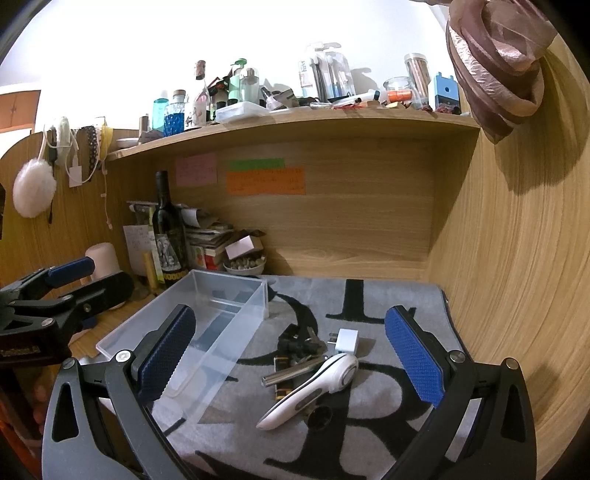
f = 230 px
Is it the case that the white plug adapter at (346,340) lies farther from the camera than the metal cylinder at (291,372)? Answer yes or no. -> Yes.
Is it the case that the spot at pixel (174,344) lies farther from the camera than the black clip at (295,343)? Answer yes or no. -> No.
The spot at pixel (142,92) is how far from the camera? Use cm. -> Approx. 56.2 centimeters.
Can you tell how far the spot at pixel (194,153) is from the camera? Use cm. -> Approx. 55.4 centimeters.
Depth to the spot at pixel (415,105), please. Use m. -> Approx. 0.295 meters.
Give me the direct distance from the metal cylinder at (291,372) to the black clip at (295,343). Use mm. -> Approx. 68 millimeters.
